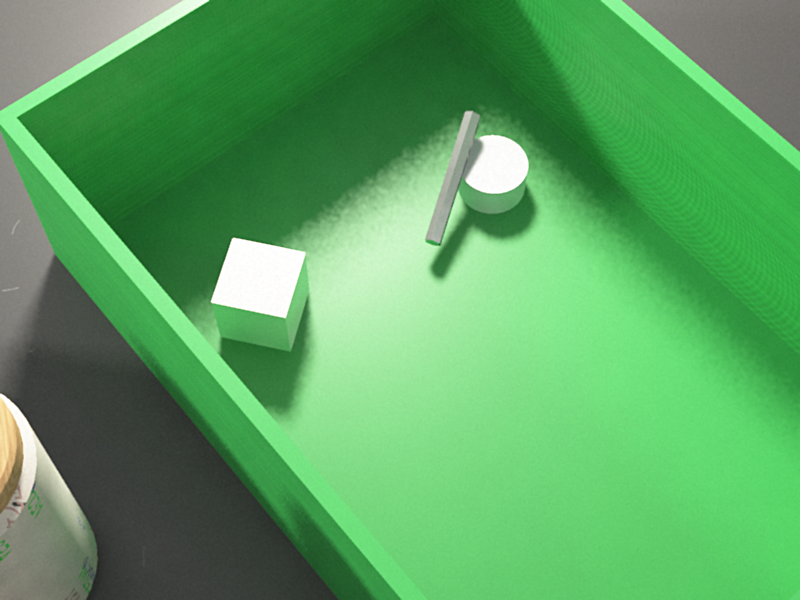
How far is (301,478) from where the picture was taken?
513mm

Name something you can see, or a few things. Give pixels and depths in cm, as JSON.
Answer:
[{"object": "block", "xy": [261, 294], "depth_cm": 64.3}]

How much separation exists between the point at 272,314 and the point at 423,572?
14.0 centimetres

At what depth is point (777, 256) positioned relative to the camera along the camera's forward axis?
63.3 cm

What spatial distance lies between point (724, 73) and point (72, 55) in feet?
1.210

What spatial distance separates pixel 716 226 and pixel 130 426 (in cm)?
30.3

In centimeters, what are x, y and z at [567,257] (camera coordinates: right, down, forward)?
(8.7, -2.2, 69.5)

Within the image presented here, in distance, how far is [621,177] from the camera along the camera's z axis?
70.7cm

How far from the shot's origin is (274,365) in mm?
665

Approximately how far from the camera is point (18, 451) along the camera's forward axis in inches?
19.60

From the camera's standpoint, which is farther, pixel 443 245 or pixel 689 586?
pixel 443 245

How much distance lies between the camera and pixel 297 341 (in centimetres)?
67.2

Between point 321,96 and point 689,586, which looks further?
point 321,96

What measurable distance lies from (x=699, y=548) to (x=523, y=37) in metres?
0.276

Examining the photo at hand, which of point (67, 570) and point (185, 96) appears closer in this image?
point (67, 570)

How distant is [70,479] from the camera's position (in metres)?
0.640

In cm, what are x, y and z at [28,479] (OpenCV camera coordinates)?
(-14.0, 6.8, 50.7)

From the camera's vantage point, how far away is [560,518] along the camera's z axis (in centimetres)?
62.8
